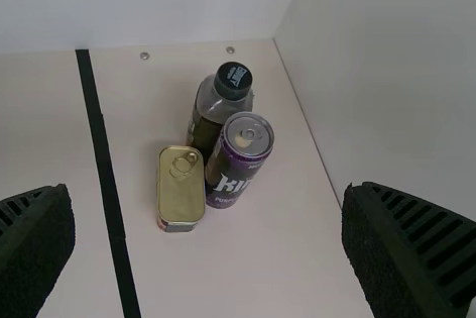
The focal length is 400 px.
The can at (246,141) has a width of 5 cm.
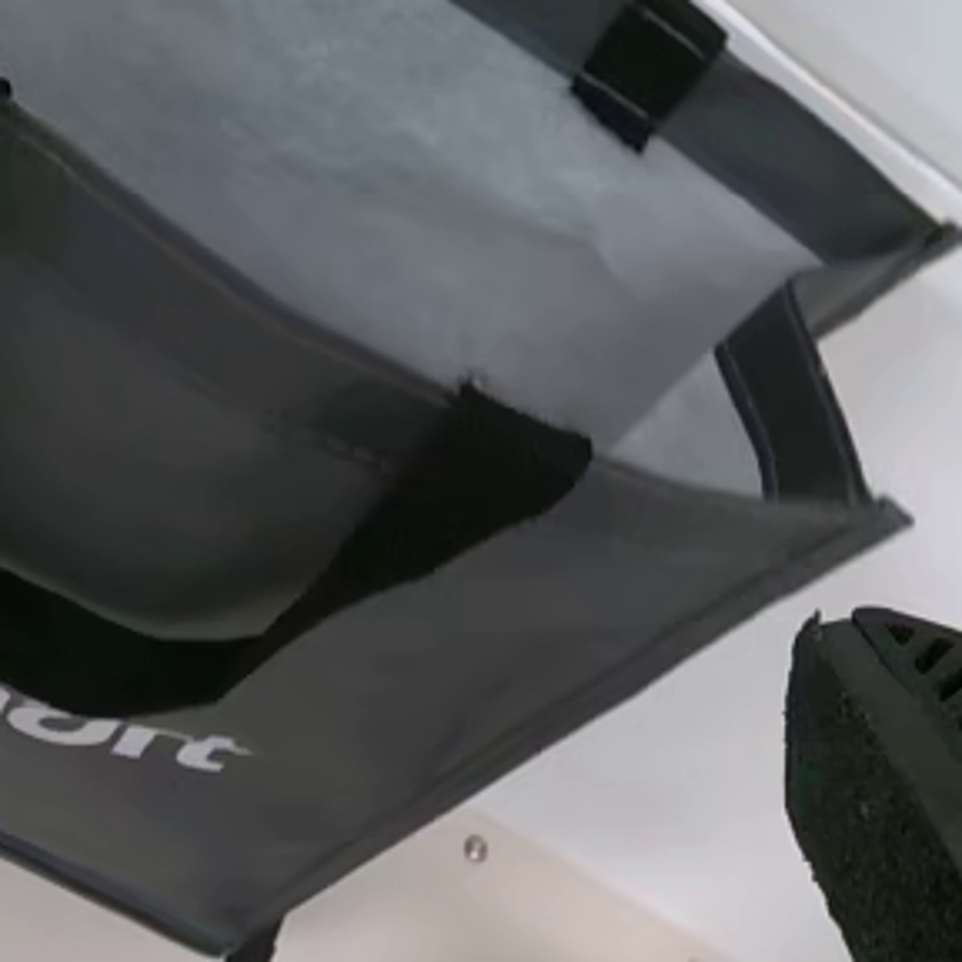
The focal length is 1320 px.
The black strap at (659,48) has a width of 4 cm.
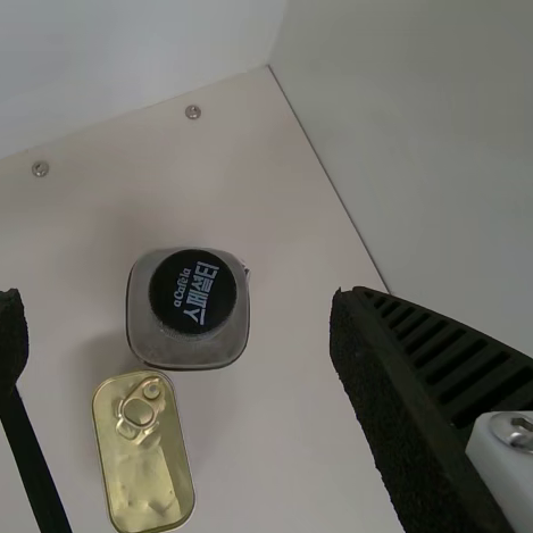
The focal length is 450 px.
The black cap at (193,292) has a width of 4 cm.
